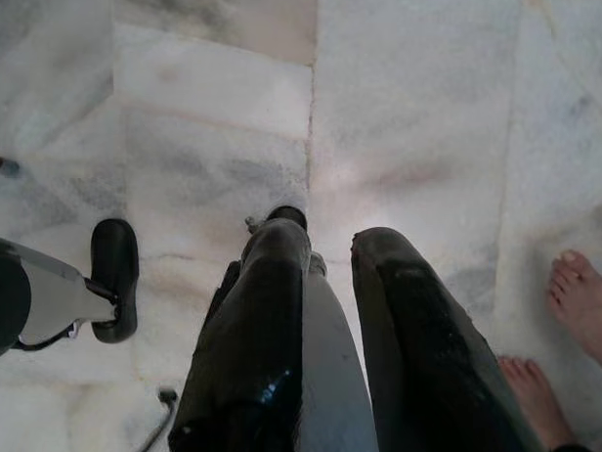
straight-line distance the marble floor at pixel (428, 106) to the point at (581, 39)	0.27m
measured depth of the point at (109, 135)	0.62m
the point at (504, 246) depth estimate	0.66m
estimated depth of the marble floor at pixel (428, 106)	0.63m
depth at the point at (598, 248)	0.67m
